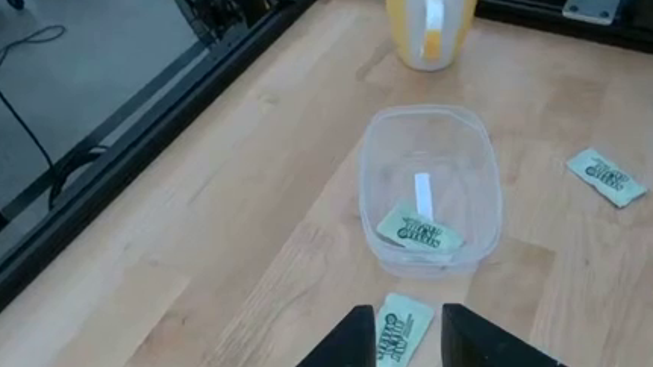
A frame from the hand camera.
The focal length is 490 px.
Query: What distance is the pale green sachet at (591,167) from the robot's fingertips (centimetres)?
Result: 36
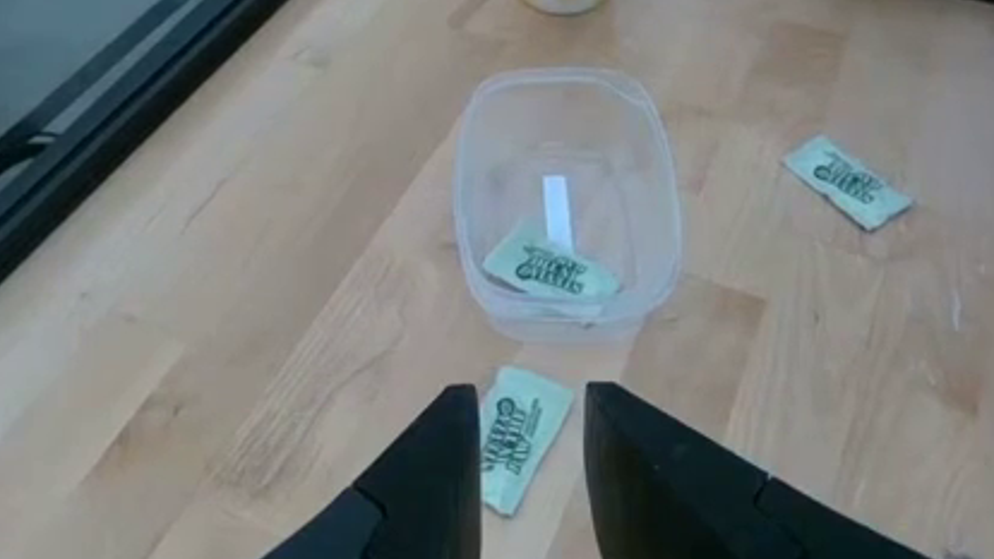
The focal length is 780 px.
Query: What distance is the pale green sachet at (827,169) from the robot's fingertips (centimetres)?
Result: 36
